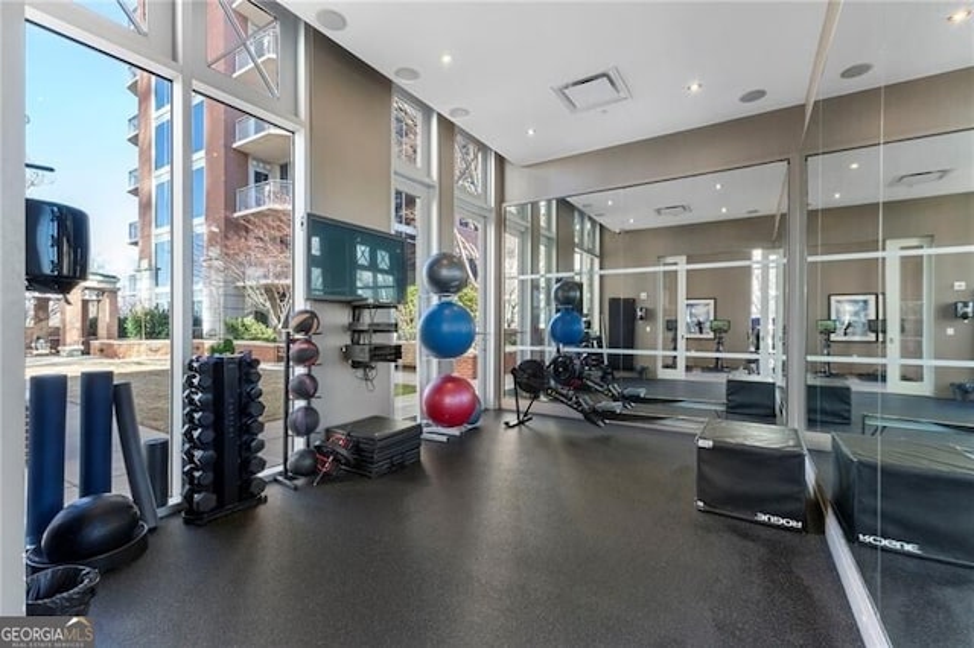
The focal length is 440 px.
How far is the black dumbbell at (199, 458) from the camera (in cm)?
335.2
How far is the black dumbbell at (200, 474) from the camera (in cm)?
332.8
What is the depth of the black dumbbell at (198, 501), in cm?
328.1
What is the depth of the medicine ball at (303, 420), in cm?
411.7
